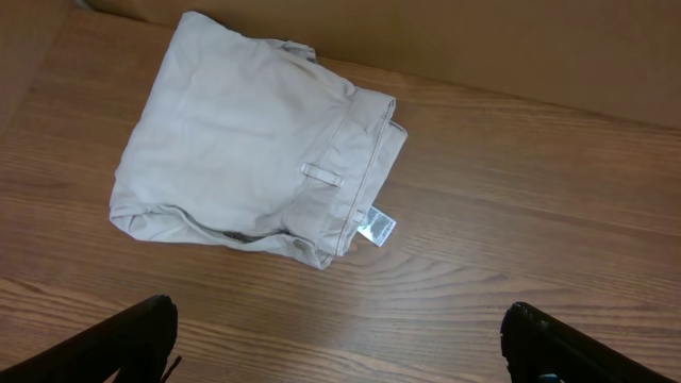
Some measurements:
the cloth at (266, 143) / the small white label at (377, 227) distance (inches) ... 6.6
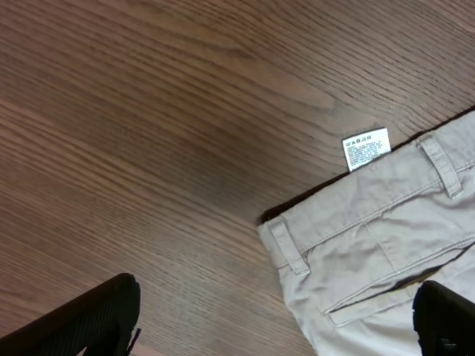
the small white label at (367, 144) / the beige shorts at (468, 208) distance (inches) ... 4.1
